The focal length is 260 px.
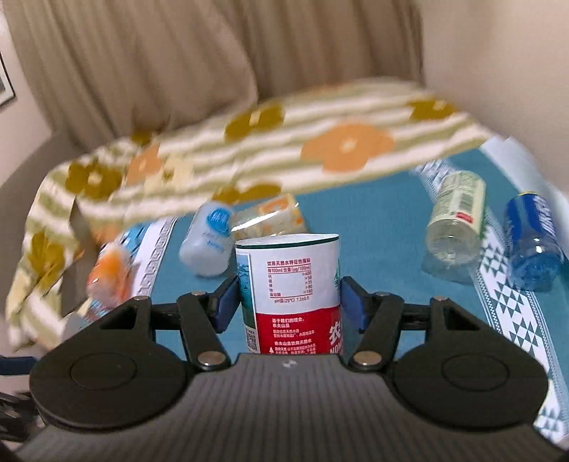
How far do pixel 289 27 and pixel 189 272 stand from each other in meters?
1.27

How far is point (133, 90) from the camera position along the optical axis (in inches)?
46.26

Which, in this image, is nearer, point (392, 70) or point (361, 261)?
point (361, 261)

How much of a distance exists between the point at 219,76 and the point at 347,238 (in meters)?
1.19

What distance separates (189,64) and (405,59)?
1128 millimetres

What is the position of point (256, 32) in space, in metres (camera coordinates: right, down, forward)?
(-0.155, -0.929, 1.080)

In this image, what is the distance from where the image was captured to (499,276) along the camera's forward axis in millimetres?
209

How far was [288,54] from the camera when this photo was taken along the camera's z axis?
117.8cm

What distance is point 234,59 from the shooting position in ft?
3.41

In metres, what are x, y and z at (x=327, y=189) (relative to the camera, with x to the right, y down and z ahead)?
(0.057, -0.041, 0.374)

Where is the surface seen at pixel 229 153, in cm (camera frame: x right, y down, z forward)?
(-21.3, -23.9, 93.7)

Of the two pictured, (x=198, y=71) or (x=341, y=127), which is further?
(x=198, y=71)

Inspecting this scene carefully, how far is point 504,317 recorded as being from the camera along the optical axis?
0.18m

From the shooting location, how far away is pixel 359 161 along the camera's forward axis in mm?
704

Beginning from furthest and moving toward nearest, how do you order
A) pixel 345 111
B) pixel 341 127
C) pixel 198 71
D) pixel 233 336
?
pixel 198 71
pixel 345 111
pixel 341 127
pixel 233 336

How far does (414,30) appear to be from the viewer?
969 mm

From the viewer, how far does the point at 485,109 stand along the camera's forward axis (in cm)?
75.1

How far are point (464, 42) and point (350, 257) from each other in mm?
1045

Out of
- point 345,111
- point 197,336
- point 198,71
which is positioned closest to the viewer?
point 197,336

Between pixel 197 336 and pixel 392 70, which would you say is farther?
pixel 392 70

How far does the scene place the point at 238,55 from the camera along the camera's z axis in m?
1.03

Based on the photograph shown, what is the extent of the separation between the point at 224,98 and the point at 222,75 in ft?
0.43
